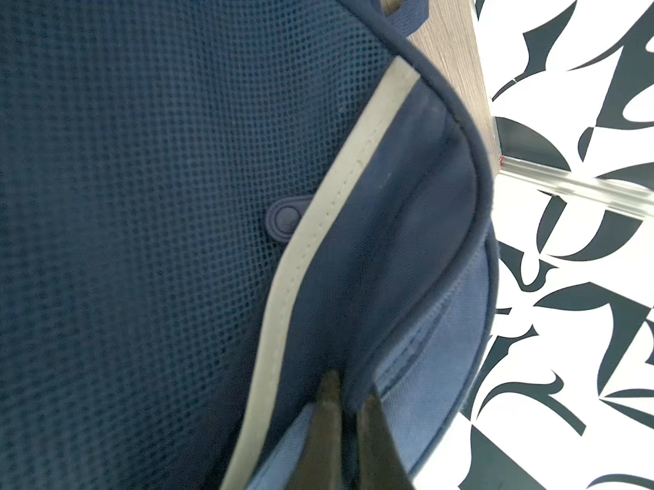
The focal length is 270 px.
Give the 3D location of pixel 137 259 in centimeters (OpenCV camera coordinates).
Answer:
(-4.6, 0.3, 7.0)

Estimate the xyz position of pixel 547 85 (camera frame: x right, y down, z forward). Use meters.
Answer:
(0.310, -0.209, 0.358)

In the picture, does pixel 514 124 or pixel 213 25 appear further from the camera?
pixel 514 124

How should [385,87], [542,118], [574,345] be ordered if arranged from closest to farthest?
[385,87] → [542,118] → [574,345]

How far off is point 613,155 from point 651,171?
0.057 metres

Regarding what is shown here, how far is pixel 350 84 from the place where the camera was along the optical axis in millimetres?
85

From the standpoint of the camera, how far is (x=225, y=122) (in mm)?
80

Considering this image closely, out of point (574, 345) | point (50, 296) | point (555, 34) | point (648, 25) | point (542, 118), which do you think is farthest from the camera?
point (574, 345)

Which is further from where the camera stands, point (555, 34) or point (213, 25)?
point (555, 34)

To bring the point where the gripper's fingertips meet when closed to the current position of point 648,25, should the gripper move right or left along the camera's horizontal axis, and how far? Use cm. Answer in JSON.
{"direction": "right", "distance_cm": 30.9}

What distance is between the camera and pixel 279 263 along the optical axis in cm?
9.0

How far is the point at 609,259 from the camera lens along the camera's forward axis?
0.464m

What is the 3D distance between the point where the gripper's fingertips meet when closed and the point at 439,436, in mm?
50

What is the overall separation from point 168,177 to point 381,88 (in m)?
0.064

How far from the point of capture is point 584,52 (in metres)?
0.294

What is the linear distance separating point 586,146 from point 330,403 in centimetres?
57.9

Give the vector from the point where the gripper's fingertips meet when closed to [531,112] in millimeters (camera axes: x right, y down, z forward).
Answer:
(327, -249, 323)

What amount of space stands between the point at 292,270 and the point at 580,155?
594 millimetres

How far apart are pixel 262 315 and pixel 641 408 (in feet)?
2.089

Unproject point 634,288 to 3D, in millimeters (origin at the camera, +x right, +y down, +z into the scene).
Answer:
(526, 69, 437)

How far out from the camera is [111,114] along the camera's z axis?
6.5 cm

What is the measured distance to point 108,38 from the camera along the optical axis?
0.064 metres

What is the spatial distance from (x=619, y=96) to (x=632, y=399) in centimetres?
43.3

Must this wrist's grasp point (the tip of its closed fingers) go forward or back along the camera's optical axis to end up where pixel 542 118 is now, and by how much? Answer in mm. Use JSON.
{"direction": "forward", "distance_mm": 322}

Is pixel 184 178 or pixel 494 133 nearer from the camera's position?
pixel 184 178

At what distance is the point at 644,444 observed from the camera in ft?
1.298

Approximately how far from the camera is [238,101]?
0.080 metres
